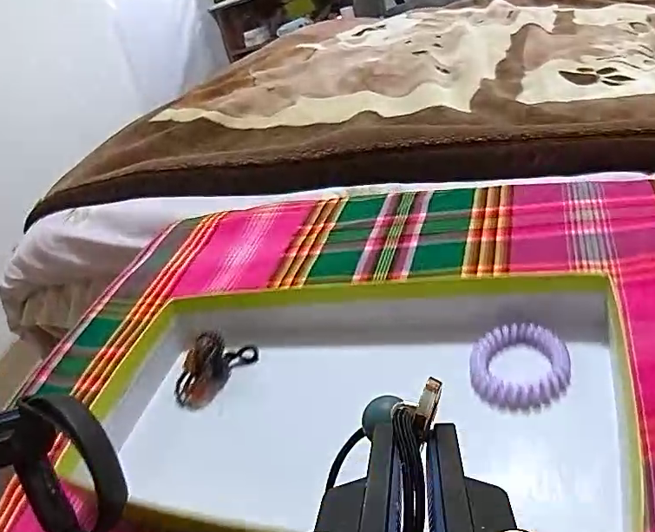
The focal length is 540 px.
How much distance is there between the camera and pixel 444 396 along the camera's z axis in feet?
0.84

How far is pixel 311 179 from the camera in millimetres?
618

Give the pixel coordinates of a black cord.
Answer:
(409, 419)

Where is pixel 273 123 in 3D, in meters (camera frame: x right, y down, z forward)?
(-0.092, -0.233, 0.858)

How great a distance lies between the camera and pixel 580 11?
129.5 centimetres

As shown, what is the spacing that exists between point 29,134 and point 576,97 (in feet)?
5.05

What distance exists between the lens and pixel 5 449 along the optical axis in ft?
0.57

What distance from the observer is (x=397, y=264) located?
0.37 meters

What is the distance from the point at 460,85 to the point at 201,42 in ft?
6.01

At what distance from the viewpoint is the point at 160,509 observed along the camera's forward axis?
0.679 ft

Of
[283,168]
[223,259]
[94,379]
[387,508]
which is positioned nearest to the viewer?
[387,508]

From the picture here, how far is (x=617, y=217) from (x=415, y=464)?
300 millimetres

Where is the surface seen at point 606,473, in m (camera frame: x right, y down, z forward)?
(0.115, 0.086, 0.189)

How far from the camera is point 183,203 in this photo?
691mm

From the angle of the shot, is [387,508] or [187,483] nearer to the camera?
[387,508]

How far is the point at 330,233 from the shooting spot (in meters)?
0.43

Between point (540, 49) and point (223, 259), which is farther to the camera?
point (540, 49)

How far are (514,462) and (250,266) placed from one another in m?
0.27
